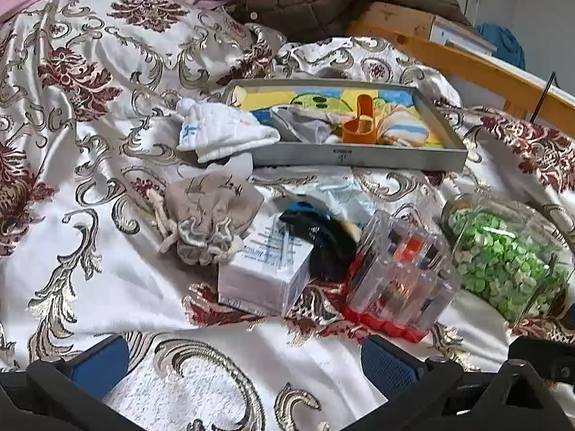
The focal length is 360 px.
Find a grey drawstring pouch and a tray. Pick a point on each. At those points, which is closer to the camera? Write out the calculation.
Grey drawstring pouch: at (209, 219), depth: about 24.1 cm
Tray: at (357, 157), depth: about 41.1 cm
Compare the depths: 24.1 < 41.1
Closer to the camera: grey drawstring pouch
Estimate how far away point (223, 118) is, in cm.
40.1
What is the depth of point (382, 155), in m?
0.41
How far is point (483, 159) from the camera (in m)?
0.43
